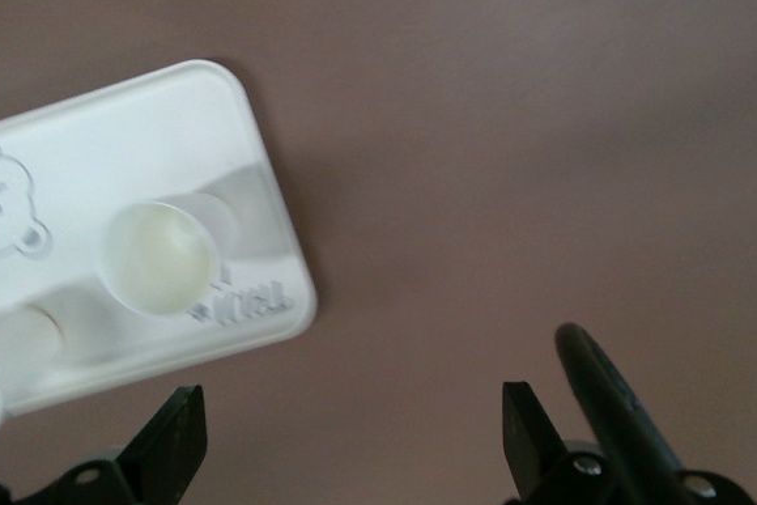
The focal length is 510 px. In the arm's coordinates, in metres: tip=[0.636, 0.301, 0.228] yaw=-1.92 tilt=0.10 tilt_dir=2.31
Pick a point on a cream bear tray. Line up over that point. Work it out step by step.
Cream bear tray: pixel (50, 170)
Spot straight below the gripper: (382, 223)
Error right in the image: about -0.255 m
Error up in the image: about 0.043 m
Image right, in the arm's axes = (cos(yaw), sin(yaw)) = (cos(-1.92), sin(-1.92)) = (-0.342, -0.940)
Image up, in the arm's axes = (-sin(yaw), cos(yaw)) = (0.940, -0.342)
Move = error right * image right + error up * image up = -0.255 * (-0.342, -0.940) + 0.043 * (0.940, -0.342) = (0.128, 0.225) m
New position = tip + move = (0.636, 0.301) + (0.128, 0.225) = (0.764, 0.526) m
Length of the move = sqrt(0.128^2 + 0.225^2) = 0.259 m
Already lined up (within 0.02 m)? 0.259 >= 0.02, so no
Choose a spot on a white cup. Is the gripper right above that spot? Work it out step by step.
White cup: pixel (161, 246)
Spot straight below the gripper: (382, 223)
Error right in the image: about -0.161 m
Error up in the image: about -0.010 m
Image right, in the arm's axes = (cos(yaw), sin(yaw)) = (cos(-1.92), sin(-1.92)) = (-0.342, -0.940)
Image up, in the arm's axes = (-sin(yaw), cos(yaw)) = (0.940, -0.342)
Move = error right * image right + error up * image up = -0.161 * (-0.342, -0.940) + (-0.010) * (0.940, -0.342) = (0.046, 0.155) m
New position = tip + move = (0.636, 0.301) + (0.046, 0.155) = (0.682, 0.456) m
Length of the move = sqrt(0.046^2 + 0.155^2) = 0.162 m
Lined up (within 0.02 m)? 0.162 >= 0.02, so no
